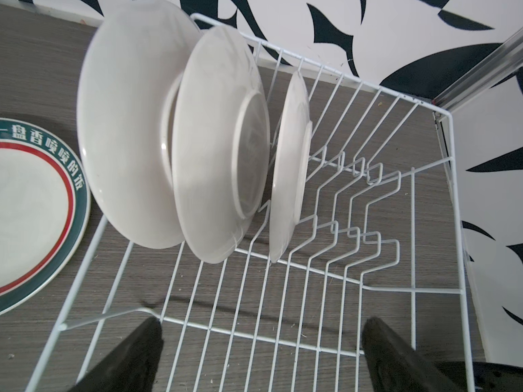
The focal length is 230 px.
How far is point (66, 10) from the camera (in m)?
0.360
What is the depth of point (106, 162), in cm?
13.7
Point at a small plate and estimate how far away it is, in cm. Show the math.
Location: (22, 200)
Edges: (21, 121), (21, 302)
Apparent size = 302 - 121 = 181 px
True size ≈ 18.6 cm
Distance = focal length · true size / apparent size = 230 · 18.6 / 181 = 23.6 cm
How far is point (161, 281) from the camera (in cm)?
26.5
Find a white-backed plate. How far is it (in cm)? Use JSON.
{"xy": [144, 41], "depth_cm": 14.9}
